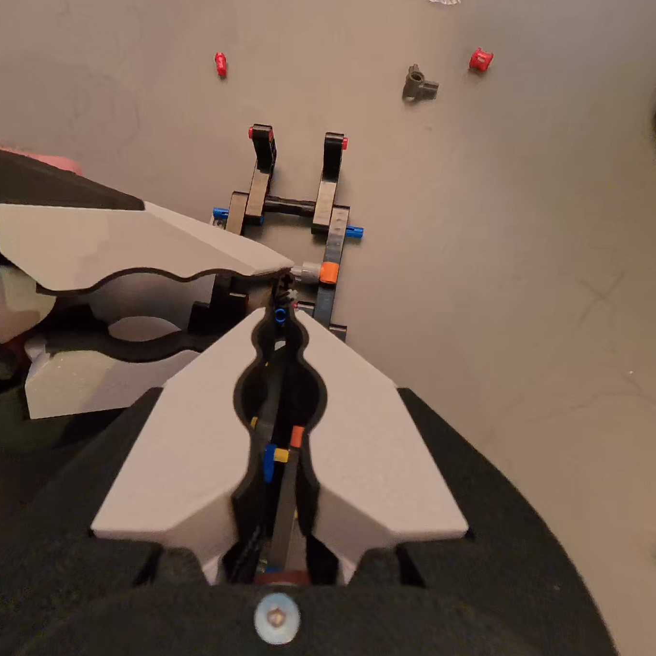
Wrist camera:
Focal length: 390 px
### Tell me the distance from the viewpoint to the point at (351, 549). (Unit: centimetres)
Around 6.9 cm.

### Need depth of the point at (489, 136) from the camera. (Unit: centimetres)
Close to 19.7 cm.

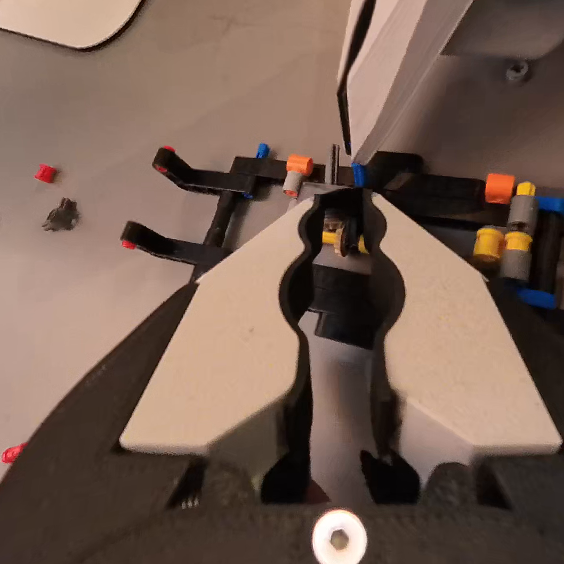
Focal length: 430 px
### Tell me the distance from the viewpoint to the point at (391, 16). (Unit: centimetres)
Around 10.0 cm.

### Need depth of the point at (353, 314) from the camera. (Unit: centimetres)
Close to 14.6 cm.

